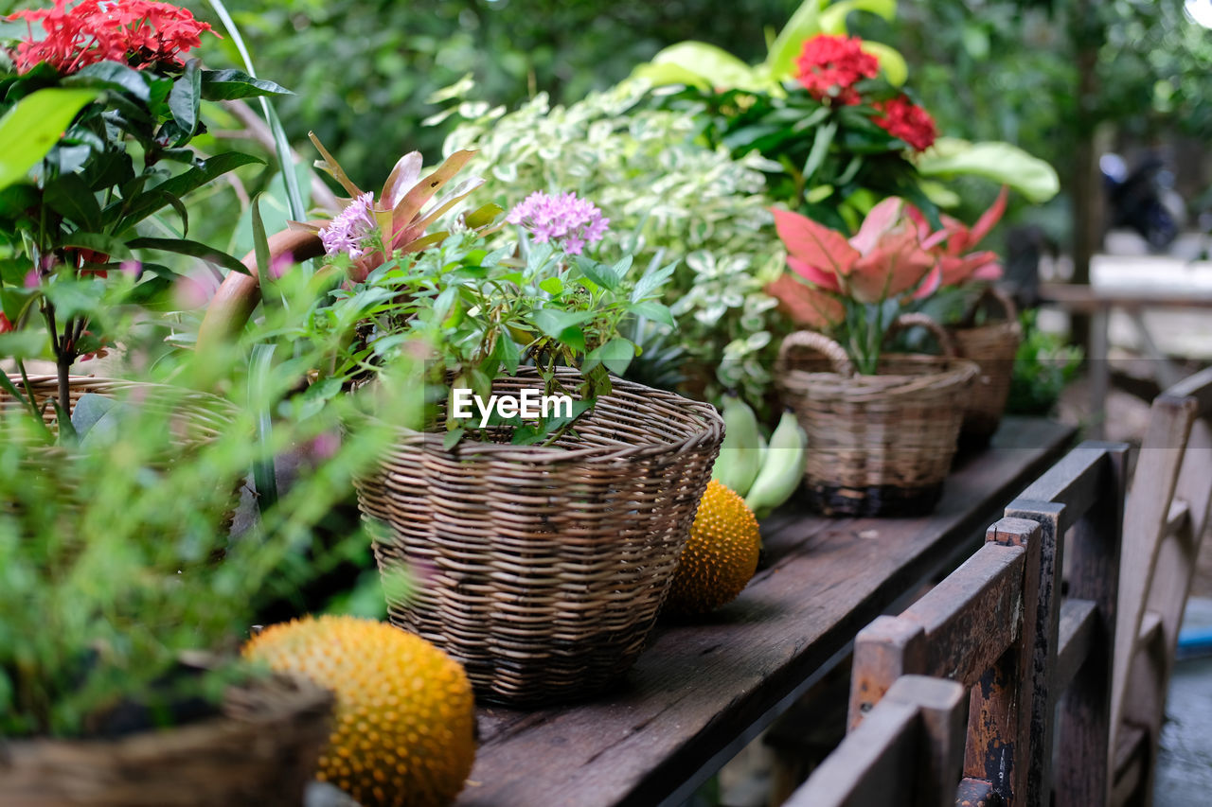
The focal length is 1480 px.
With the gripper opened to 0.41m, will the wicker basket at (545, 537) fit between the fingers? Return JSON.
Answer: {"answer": true}
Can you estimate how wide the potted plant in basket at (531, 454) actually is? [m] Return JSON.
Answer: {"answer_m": 0.245}
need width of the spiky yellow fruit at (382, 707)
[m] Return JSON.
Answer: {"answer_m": 0.135}
